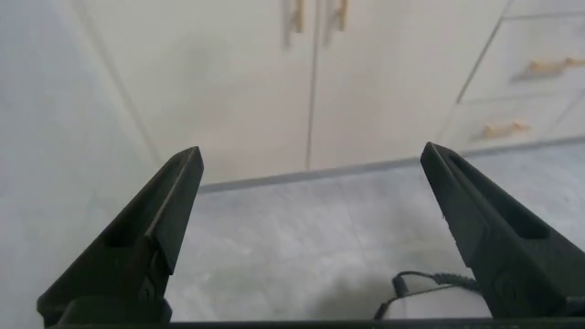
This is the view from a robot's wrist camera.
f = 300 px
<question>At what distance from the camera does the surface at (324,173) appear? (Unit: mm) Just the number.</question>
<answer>1006</answer>
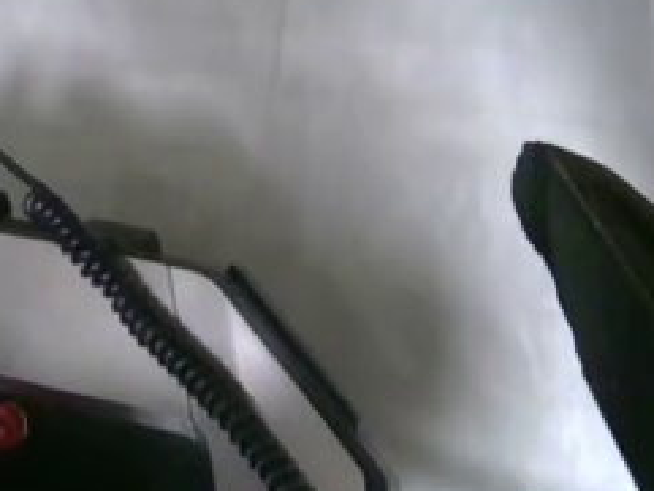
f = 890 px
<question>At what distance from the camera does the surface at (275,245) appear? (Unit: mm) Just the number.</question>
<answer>726</answer>
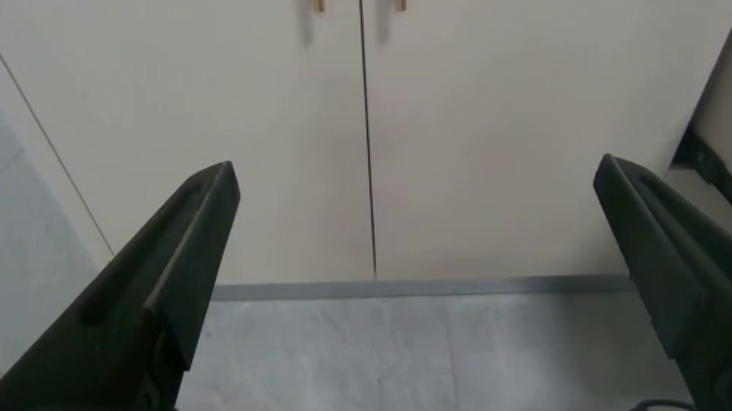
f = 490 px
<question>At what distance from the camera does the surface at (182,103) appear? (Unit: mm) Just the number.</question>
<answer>569</answer>
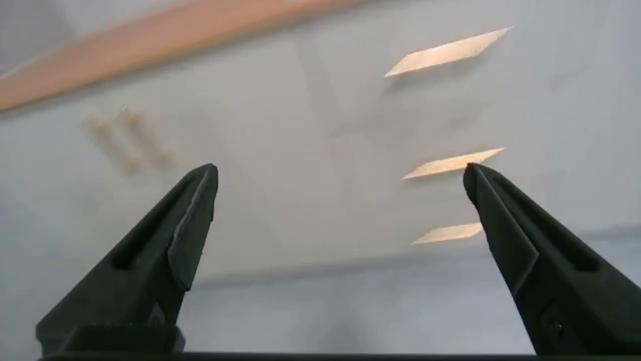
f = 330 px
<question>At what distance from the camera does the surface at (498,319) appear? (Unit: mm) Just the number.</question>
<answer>779</answer>
